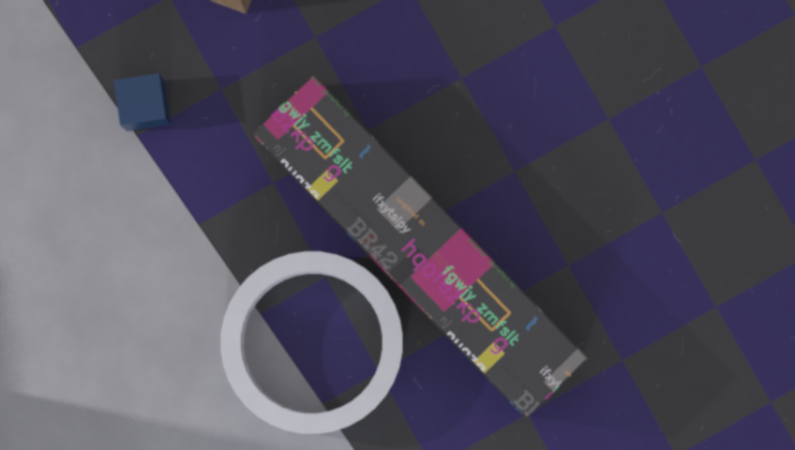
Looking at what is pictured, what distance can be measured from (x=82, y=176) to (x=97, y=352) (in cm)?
9.6

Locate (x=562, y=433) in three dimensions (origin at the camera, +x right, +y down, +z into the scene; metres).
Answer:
(0.089, 0.113, 1.017)

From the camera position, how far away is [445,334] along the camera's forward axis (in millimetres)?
1003

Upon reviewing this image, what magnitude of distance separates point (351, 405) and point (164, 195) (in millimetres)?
156

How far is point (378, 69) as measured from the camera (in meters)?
1.033

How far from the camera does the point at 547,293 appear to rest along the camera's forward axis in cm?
102.3

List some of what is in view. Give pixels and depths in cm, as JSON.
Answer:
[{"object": "cube", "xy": [142, 102], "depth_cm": 100.6}]

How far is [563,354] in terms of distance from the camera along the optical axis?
98.3 centimetres

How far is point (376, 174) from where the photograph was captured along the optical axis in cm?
99.0

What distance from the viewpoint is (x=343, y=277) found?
999mm

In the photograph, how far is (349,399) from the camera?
101.9cm

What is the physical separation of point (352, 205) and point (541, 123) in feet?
0.396

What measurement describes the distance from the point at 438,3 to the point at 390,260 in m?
0.152

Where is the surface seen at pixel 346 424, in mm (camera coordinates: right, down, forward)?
(-27, 106, 993)

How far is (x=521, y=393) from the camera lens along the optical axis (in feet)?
3.218
